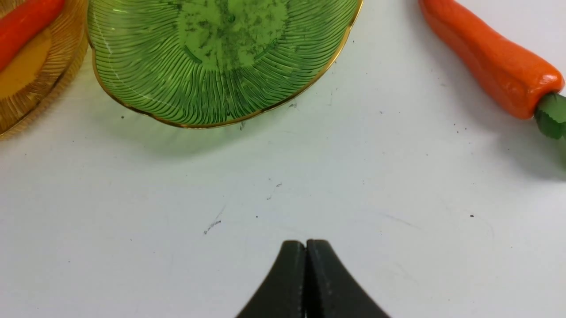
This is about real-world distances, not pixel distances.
Question: How far would I have to move to get from pixel <101, 179> to pixel <193, 74> in a straight line?
Answer: 125 mm.

Question: Find the distance between pixel <24, 292> and the camera.
Answer: 344 mm.

Question: Tell me the distance from the camera to pixel <342, 301>.
Answer: 81 mm.

Question: Give me the range from the camera to pixel <276, 297>.
Answer: 83 mm.

Question: Compute the depth of pixel <249, 152> in camera coordinates.
Answer: 337 mm.

Question: Please report the distance between the lens and pixel <101, 179>.
Answer: 359 mm.

